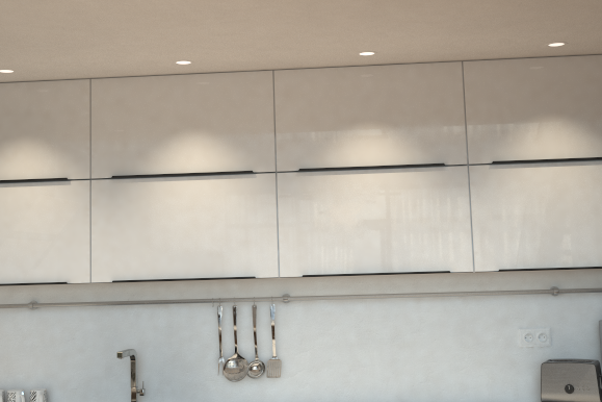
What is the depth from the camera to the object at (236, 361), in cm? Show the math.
Edges: (252, 302), (252, 378)
Actual size parallel to the image plane ≈ 35.9 cm
Apparent size = 378 - 302 = 76 px
Focal length ≈ 920 px
Distance from the camera = focal length * actual size / apparent size = 920 * 35.9 / 76 = 434.6 cm
